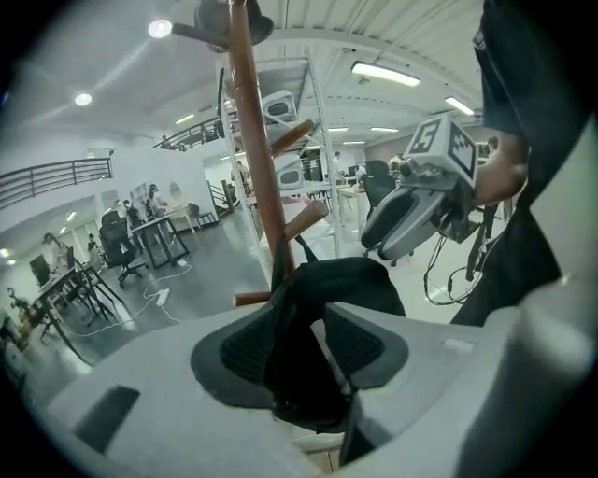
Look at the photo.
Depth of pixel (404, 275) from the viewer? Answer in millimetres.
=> 1358 millimetres, roughly.
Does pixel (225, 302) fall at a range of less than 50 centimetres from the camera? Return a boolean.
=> False
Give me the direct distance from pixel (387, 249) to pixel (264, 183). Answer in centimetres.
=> Just about 15.9 centimetres.
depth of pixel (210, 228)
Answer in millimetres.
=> That's 3435 millimetres.
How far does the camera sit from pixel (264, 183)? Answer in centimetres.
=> 15.9 centimetres or so.
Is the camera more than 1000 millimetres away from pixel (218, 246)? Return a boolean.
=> True
